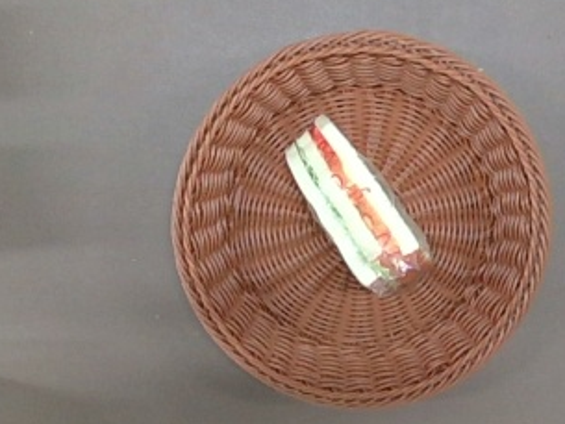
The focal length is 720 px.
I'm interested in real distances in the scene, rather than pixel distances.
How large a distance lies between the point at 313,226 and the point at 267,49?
0.491ft

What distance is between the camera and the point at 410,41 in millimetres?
536

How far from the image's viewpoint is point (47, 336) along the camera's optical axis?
0.634 metres

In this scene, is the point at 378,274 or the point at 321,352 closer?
the point at 378,274

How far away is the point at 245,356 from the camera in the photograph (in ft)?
1.873

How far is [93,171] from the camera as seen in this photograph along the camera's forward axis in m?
0.617

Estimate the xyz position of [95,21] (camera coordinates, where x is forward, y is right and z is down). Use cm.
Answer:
(60.5, -14.9, -15.3)

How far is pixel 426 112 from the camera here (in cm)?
58.2

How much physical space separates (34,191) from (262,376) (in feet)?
0.810

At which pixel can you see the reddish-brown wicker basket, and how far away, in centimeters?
(243, 293), 60.1 centimeters

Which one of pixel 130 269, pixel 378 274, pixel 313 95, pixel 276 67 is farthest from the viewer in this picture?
pixel 130 269

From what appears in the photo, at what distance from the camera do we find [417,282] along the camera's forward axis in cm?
59.7

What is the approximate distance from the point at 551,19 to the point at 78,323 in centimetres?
47.2

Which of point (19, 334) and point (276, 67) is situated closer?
point (276, 67)

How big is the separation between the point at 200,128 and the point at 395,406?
0.878 feet

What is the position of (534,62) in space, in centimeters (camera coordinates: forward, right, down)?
(58.6, 20.8, -12.3)

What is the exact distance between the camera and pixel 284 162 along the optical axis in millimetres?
588

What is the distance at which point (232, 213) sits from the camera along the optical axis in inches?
23.61
